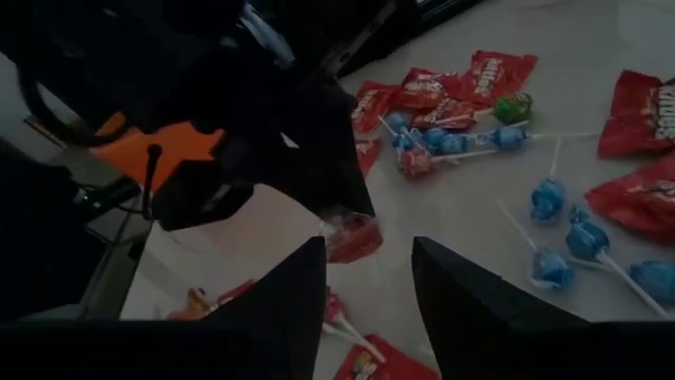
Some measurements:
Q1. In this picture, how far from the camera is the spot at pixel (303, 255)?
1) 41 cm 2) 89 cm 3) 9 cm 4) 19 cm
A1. 3

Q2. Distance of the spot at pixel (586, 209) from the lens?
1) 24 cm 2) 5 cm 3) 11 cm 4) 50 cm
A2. 1

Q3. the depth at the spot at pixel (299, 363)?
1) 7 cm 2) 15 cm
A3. 1

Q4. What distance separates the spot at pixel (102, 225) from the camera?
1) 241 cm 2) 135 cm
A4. 1

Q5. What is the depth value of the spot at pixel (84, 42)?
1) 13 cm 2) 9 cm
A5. 1

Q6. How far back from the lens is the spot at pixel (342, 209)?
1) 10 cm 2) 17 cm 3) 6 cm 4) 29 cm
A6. 2

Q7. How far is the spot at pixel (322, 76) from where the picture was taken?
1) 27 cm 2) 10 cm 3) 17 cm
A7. 3

